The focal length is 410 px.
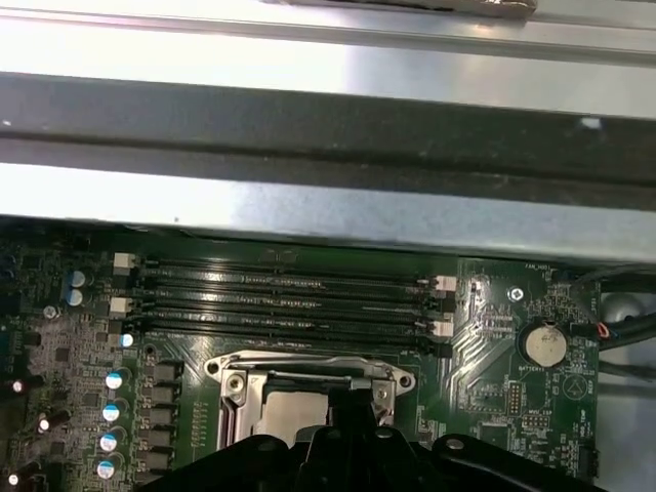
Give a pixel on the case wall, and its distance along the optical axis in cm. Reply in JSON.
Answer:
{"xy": [309, 123], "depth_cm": 5.2}

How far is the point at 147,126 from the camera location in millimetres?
52

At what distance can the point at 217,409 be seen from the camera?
19.6cm

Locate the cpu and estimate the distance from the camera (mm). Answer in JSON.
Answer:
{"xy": [288, 415], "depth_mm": 189}

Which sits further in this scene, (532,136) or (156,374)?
(156,374)

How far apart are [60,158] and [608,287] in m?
0.249

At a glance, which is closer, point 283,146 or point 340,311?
point 283,146

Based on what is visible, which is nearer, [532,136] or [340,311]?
[532,136]

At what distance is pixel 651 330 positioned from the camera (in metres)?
0.207

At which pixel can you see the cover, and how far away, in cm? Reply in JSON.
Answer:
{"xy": [249, 404], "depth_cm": 19.1}

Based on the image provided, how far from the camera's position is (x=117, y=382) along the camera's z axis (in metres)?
0.189

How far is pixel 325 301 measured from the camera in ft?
0.651

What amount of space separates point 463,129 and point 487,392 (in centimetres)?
18.0

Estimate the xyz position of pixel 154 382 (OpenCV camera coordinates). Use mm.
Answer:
(-83, 64, 197)

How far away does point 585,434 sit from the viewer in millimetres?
198

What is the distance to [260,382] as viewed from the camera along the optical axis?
0.627 feet

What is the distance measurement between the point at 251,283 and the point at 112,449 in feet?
0.329

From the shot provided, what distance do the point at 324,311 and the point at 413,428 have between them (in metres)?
0.072

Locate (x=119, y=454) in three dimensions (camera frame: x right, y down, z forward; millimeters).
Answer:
(-100, 99, 194)

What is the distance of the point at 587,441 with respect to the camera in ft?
0.650
